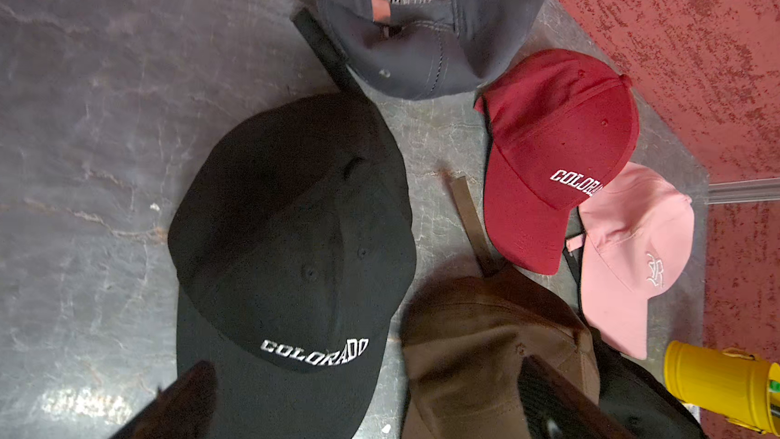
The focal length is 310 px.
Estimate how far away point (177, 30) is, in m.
0.239
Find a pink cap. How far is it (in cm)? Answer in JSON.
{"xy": [632, 248], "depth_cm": 42.1}
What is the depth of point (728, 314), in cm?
65.2
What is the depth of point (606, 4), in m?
0.478
